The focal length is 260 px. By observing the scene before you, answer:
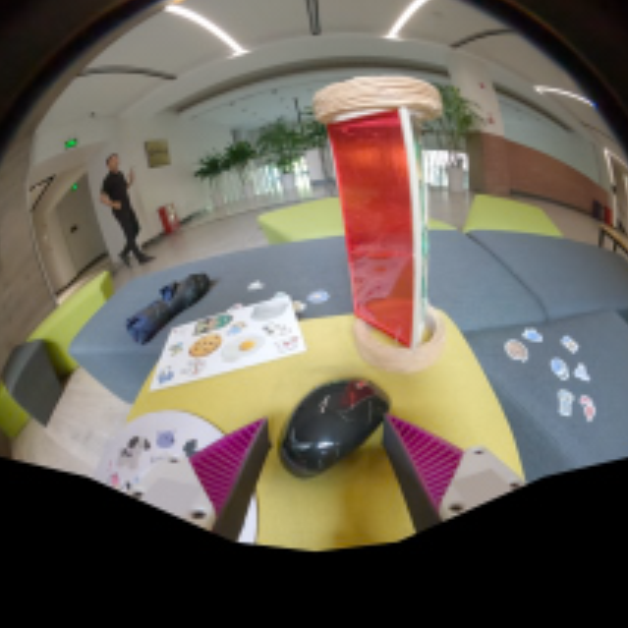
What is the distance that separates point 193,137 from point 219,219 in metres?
3.129

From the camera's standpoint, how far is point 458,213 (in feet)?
7.638

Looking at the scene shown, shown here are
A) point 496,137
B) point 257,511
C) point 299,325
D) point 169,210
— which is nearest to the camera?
point 257,511

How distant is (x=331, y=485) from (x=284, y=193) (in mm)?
5764

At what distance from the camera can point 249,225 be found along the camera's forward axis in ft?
10.269

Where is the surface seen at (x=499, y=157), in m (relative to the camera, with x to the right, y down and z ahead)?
(3.208, -2.732, 2.877)

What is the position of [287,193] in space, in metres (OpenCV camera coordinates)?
(-0.571, -2.597, 5.100)

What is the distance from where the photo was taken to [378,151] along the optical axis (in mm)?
150

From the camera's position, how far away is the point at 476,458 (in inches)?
3.18

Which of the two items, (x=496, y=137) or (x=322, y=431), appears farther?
(x=496, y=137)

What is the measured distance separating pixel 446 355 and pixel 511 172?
16.981 feet

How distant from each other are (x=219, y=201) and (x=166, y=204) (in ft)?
5.463

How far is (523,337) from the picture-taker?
285mm

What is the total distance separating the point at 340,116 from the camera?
14.5cm

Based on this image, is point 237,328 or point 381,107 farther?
point 237,328

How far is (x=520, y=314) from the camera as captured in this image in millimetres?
338

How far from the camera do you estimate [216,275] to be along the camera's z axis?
26.26 inches

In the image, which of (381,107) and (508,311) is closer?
(381,107)

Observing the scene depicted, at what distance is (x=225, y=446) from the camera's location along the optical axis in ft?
0.364

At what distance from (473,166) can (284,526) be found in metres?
5.079

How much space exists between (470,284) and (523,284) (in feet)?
0.453

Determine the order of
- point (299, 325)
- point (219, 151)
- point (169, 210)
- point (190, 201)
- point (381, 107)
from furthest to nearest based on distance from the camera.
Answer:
1. point (219, 151)
2. point (190, 201)
3. point (169, 210)
4. point (299, 325)
5. point (381, 107)

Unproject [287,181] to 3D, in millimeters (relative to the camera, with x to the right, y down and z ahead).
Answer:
(-619, -3086, 5422)
